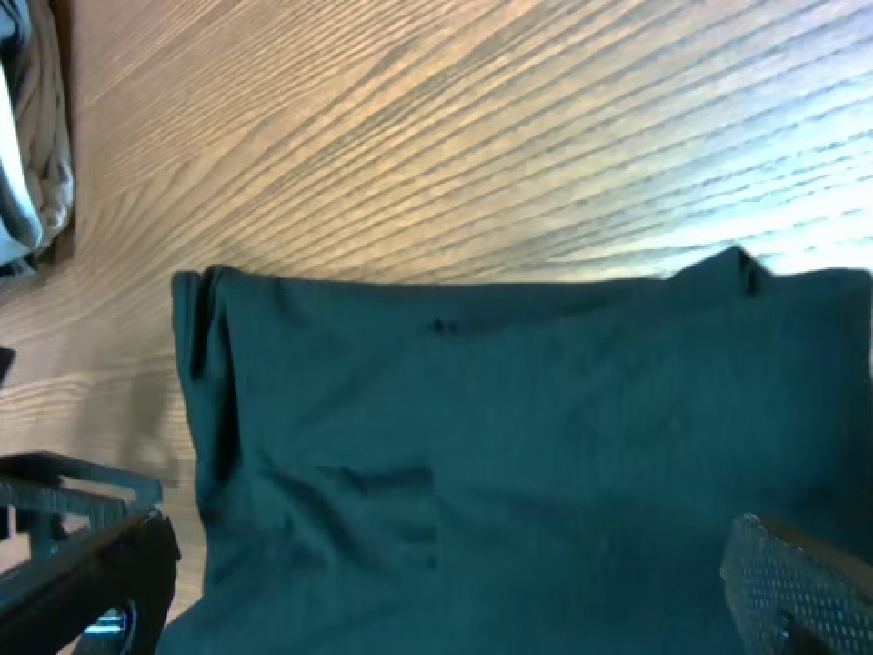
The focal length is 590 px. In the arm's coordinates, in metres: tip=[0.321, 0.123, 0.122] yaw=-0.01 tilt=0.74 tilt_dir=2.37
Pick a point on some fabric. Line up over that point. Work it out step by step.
Fabric: at (488, 452)
Spot straight below the gripper: (648, 449)
Gap right in the image: about -0.064 m
Gap up in the image: about -0.008 m
Image right, in the arm's axes = (cos(yaw), sin(yaw)) = (cos(-0.01), sin(-0.01)) = (1.000, -0.010)
Image up, in the arm's axes = (-sin(yaw), cos(yaw)) = (0.010, 1.000)
Move = gap right * image right + gap up * image up = -0.064 * (1.000, -0.010) + (-0.008) * (0.010, 1.000) = (-0.064, -0.007) m
Target = tip + move = (0.321, 0.123) + (-0.064, -0.007) = (0.257, 0.116) m
Length of the move = sqrt((-0.064)^2 + (-0.007)^2) = 0.064 m
Already lined up (within 0.02 m)? 0.064 >= 0.02, so no
